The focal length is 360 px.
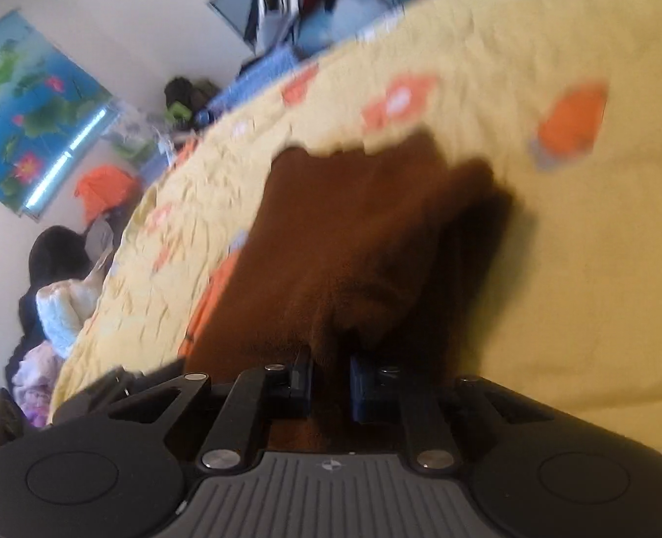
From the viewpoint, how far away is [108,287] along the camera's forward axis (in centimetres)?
73.2

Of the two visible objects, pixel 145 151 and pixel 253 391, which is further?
pixel 145 151

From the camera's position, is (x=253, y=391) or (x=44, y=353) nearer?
(x=253, y=391)

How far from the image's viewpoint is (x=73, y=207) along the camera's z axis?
79.40 inches

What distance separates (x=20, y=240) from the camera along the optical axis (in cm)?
170.0

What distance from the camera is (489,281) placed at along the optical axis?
0.600 feet

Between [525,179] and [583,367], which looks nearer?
[583,367]

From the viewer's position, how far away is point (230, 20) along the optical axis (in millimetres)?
2176

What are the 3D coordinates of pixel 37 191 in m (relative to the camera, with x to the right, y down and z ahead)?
(-1.948, -0.510, 1.801)

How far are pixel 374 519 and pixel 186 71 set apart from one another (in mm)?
3317

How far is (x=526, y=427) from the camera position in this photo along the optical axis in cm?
6.3

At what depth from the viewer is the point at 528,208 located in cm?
18.8

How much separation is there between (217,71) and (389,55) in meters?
2.73

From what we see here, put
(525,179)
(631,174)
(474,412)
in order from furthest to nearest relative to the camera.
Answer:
(525,179)
(631,174)
(474,412)

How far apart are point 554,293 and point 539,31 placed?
29.0 cm

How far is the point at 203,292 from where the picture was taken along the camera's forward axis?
0.40 metres

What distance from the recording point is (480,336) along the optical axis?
0.17m

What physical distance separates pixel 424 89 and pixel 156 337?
429mm

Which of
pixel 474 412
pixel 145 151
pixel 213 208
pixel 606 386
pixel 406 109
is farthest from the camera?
pixel 145 151

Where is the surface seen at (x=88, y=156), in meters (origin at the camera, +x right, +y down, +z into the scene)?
(-1.745, -0.811, 2.113)

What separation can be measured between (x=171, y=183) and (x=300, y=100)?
1.413 ft

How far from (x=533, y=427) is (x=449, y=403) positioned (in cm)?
2.2

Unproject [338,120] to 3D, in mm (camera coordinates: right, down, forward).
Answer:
(9, -182, 423)
